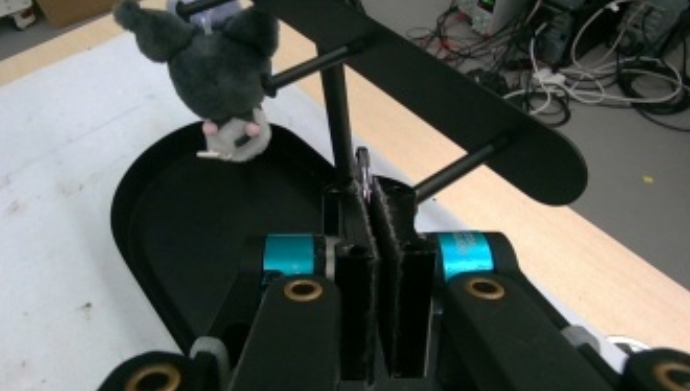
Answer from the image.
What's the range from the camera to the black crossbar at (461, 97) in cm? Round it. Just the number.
14

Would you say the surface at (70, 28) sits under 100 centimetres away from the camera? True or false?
False

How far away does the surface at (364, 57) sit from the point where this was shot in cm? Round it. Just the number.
17

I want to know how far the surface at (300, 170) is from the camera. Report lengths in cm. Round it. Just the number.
37

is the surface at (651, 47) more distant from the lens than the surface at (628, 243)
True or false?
True

